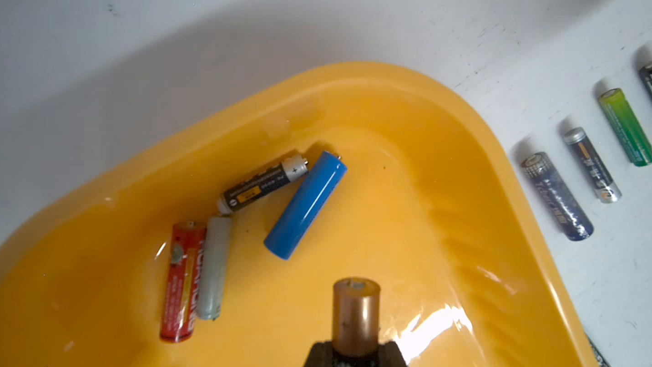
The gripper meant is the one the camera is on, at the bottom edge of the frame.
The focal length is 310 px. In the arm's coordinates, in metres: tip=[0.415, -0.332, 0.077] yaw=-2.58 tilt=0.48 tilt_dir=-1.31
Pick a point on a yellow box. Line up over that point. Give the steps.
Yellow box: pixel (490, 186)
Where the gripper would land: (357, 354)
Gap right in the image ≈ 0.050 m
Gap up in the image ≈ 0.048 m
Image right, in the arm's axes = (cos(yaw), sin(yaw)) = (cos(-2.58), sin(-2.58)) = (-0.846, -0.533)
Image up, in the arm's axes = (-sin(yaw), cos(yaw)) = (0.533, -0.846)
Move = gap right · image right + gap up · image up = 0.050 · (-0.846, -0.533) + 0.048 · (0.533, -0.846) = (-0.017, -0.067) m
Target = tip + move = (0.415, -0.332) + (-0.017, -0.067) = (0.398, -0.399) m
Length of the move = √((-0.017)² + (-0.067)²) = 0.069 m
Lined up before moving (within 0.02 m)? 0.069 ≥ 0.02, so no
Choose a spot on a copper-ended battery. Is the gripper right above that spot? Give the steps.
Copper-ended battery: pixel (356, 309)
Where the gripper would land: (357, 354)
Gap right in the image ≈ -0.004 m
Gap up in the image ≈ 0.019 m
Image right, in the arm's axes = (cos(yaw), sin(yaw)) = (cos(-2.58), sin(-2.58)) = (-0.846, -0.533)
Image up, in the arm's axes = (-sin(yaw), cos(yaw)) = (0.533, -0.846)
Move = gap right · image right + gap up · image up = -0.004 · (-0.846, -0.533) + 0.019 · (0.533, -0.846) = (0.014, -0.014) m
Target = tip + move = (0.415, -0.332) + (0.014, -0.014) = (0.429, -0.346) m
Length of the move = √(0.014² + (-0.014)²) = 0.01980 m
Lined up (within 0.02 m)? 0.01980 < 0.02, so yes
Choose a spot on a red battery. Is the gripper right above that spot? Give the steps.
Red battery: pixel (181, 281)
Where the gripper would land: (357, 354)
Gap right in the image ≈ -0.070 m
Gap up in the image ≈ 0.010 m
Image right, in the arm's axes = (cos(yaw), sin(yaw)) = (cos(-2.58), sin(-2.58)) = (-0.846, -0.533)
Image up, in the arm's axes = (-sin(yaw), cos(yaw)) = (0.533, -0.846)
Move = gap right · image right + gap up · image up = -0.070 · (-0.846, -0.533) + 0.010 · (0.533, -0.846) = (0.065, 0.029) m
Target = tip + move = (0.415, -0.332) + (0.065, 0.029) = (0.480, -0.303) m
Length of the move = √(0.065² + 0.029²) = 0.071 m
Lined up (within 0.02 m)? 0.071 ≥ 0.02, so no
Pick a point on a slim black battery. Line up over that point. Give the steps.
Slim black battery: pixel (262, 187)
Where the gripper would land: (357, 354)
Gap right in the image ≈ -0.035 m
Gap up in the image ≈ 0.047 m
Image right, in the arm's axes = (cos(yaw), sin(yaw)) = (cos(-2.58), sin(-2.58)) = (-0.846, -0.533)
Image up, in the arm's axes = (-sin(yaw), cos(yaw)) = (0.533, -0.846)
Move = gap right · image right + gap up · image up = -0.035 · (-0.846, -0.533) + 0.047 · (0.533, -0.846) = (0.055, -0.021) m
Target = tip + move = (0.415, -0.332) + (0.055, -0.021) = (0.470, -0.353) m
Length of the move = √(0.055² + (-0.021)²) = 0.059 m
Lined up before moving (within 0.02 m)? 0.059 ≥ 0.02, so no
